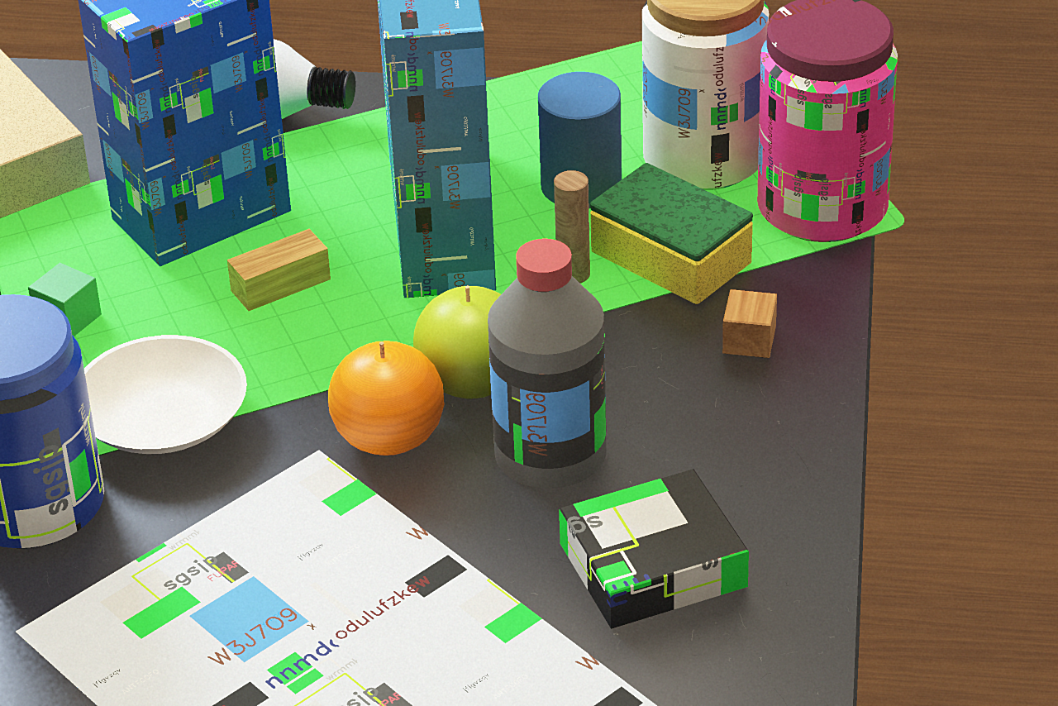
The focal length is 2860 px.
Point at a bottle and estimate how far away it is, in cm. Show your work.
Pixel: (547, 372)
Endpoints: (490, 365), (604, 361)
Apparent size = √((604 - 490)² + (365 - 361)²) = 114 px
Real size ≈ 6.3 cm
Depth = focal length × real size / apparent size = 2860 × 6.3 / 114 = 158.1 cm
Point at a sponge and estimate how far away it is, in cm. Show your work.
Pixel: (671, 232)
Endpoints: (599, 196), (743, 268)
Apparent size = √((743 - 599)² + (268 - 196)²) = 161 px
Real size ≈ 9.9 cm
Depth = focal length × real size / apparent size = 2860 × 9.9 / 161 = 175.9 cm
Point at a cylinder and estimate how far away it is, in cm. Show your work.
Pixel: (580, 131)
Endpoints: (538, 141), (620, 138)
Apparent size = √((620 - 538)² + (141 - 138)²) = 82 px
Real size ≈ 5.1 cm
Depth = focal length × real size / apparent size = 2860 × 5.1 / 82 = 177.9 cm
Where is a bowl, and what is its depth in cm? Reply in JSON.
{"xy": [163, 393], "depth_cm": 168.0}
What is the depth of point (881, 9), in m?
3.262
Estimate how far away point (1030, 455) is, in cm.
267.3
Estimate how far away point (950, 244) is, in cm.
292.3
